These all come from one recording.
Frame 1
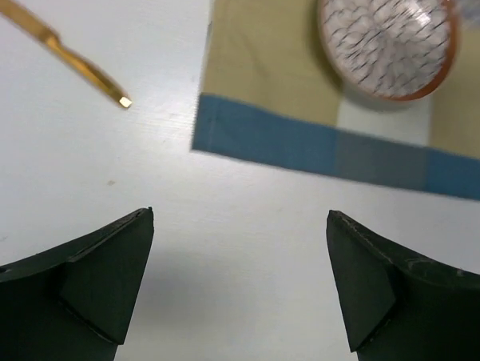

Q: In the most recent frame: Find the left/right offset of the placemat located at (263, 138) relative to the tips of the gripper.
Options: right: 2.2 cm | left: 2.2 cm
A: right: 2.2 cm
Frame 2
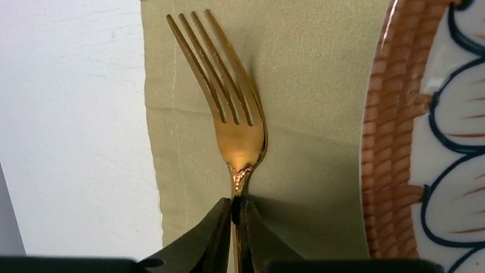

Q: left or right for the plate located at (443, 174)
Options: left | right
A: right
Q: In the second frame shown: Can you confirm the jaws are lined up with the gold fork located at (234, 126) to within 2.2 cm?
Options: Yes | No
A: No
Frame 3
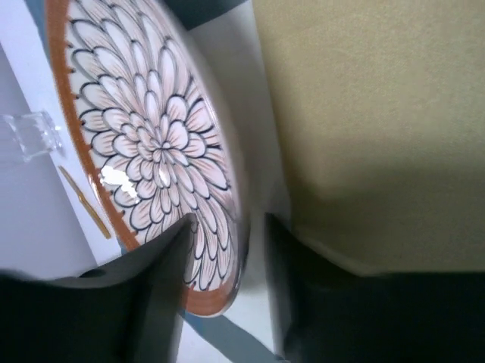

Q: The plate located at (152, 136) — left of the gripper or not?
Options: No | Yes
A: Yes
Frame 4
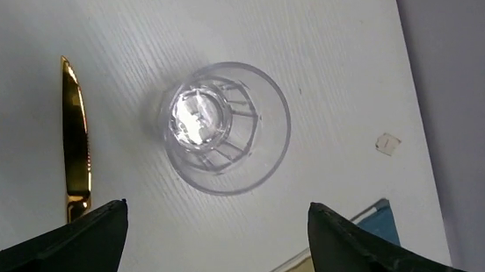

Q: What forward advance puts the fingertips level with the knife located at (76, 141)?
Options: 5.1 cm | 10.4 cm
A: 10.4 cm
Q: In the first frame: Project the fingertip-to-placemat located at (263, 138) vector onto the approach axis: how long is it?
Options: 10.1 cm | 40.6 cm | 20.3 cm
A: 20.3 cm
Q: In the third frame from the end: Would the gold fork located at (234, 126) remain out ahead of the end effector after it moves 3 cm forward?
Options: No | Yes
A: No
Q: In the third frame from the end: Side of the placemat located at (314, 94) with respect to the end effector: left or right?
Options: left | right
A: right
